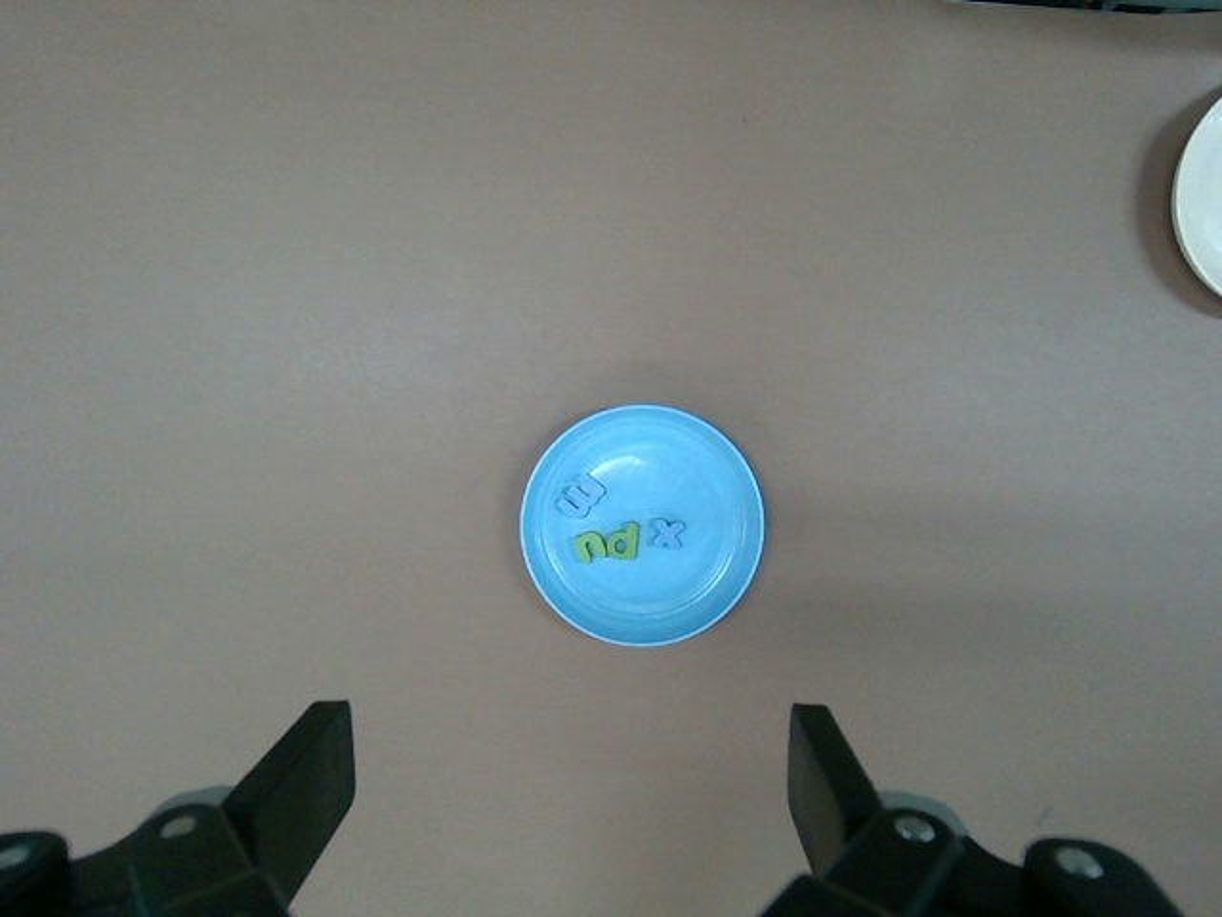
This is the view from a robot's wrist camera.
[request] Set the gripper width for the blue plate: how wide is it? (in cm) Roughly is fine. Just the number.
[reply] 20
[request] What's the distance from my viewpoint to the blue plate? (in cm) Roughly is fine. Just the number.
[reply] 63
